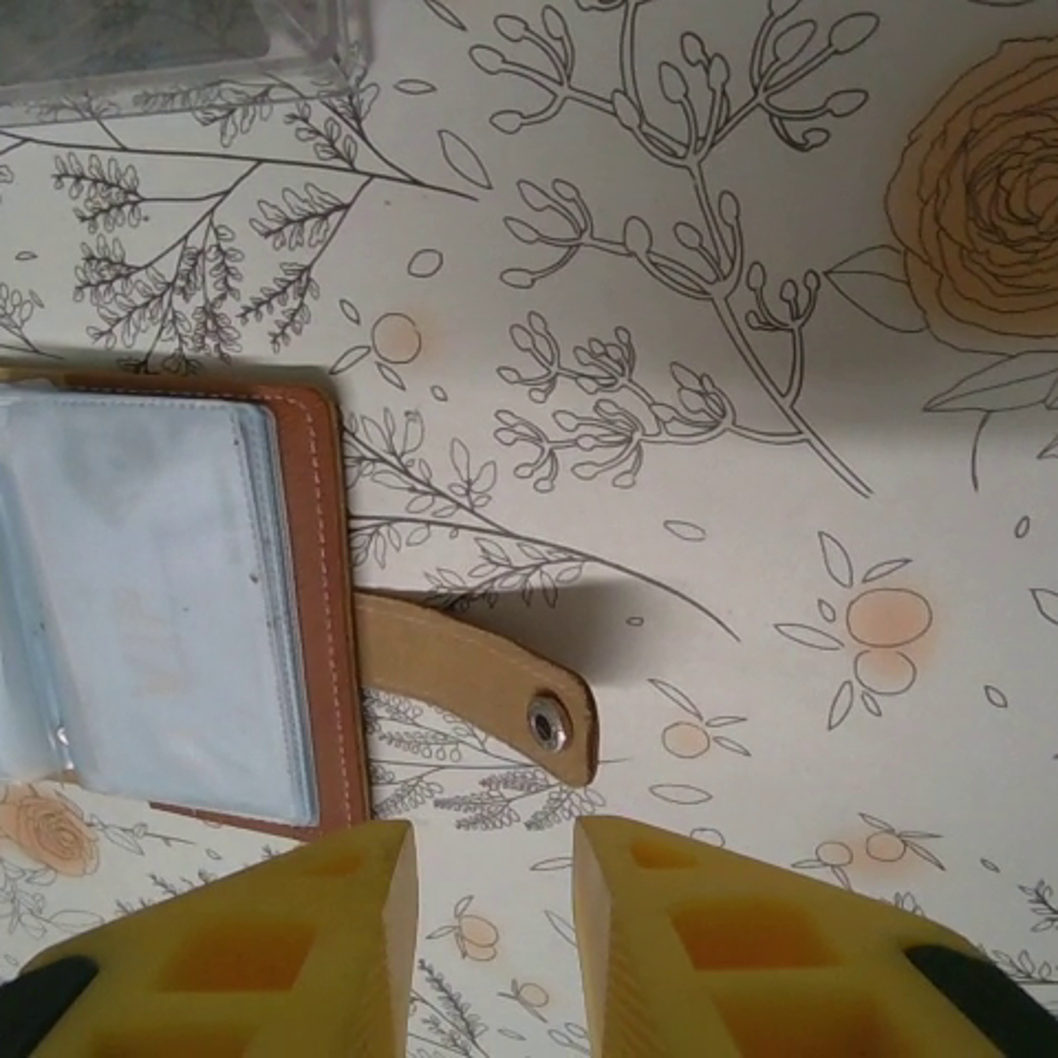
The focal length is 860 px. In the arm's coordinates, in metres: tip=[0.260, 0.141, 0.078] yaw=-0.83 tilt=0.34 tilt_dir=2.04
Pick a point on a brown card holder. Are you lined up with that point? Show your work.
Brown card holder: at (417, 651)
Spot straight below the gripper: (610, 601)
Gap right in the picture ≈ -0.036 m
Gap up in the picture ≈ -0.014 m
Picture right, in the arm's axes = (cos(yaw), sin(yaw)) = (cos(-0.83), sin(-0.83)) = (0.675, -0.738)
Picture up, in the arm's axes = (-sin(yaw), cos(yaw)) = (0.738, 0.675)
Move = gap right · picture right + gap up · picture up = -0.036 · (0.675, -0.738) + (-0.014) · (0.738, 0.675) = (-0.035, 0.017) m
Goal = tip + move = (0.260, 0.141) + (-0.035, 0.017) = (0.225, 0.158) m
Distance to move = √((-0.035)² + 0.017²) = 0.039 m
Lined up (within 0.02 m)? 0.039 ≥ 0.02, so no
